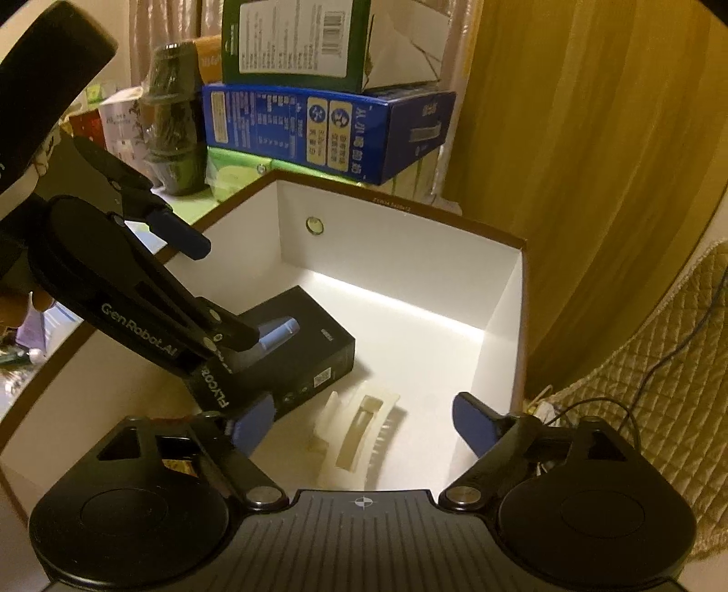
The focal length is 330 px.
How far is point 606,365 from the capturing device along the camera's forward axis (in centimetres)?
53.9

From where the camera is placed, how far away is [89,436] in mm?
176

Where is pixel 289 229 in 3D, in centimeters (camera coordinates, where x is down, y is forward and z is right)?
(-9.3, 35.3, -7.9)

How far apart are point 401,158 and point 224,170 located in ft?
0.819

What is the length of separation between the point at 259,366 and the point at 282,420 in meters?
0.052

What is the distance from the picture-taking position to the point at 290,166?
0.370 m

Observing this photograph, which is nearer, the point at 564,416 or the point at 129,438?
the point at 129,438

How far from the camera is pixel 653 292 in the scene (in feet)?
1.640

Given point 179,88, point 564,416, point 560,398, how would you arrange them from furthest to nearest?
1. point 560,398
2. point 564,416
3. point 179,88

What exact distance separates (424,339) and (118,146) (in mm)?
634

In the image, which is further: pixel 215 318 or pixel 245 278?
pixel 245 278

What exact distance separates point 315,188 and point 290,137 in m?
0.099

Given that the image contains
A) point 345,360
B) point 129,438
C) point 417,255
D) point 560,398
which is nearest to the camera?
point 129,438

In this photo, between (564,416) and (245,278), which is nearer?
(245,278)

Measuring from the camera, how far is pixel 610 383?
1.670ft

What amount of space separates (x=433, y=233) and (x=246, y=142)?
27.4 centimetres

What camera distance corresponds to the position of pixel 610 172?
1.319ft

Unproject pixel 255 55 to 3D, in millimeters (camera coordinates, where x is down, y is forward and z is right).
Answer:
(-300, 294, -124)

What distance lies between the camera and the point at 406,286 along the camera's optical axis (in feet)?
1.123

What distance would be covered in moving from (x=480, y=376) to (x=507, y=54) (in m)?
0.442

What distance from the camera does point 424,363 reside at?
1.020 ft

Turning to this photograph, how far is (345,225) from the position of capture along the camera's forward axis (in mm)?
322

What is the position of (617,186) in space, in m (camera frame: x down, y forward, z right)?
(-0.211, 0.410, 0.414)
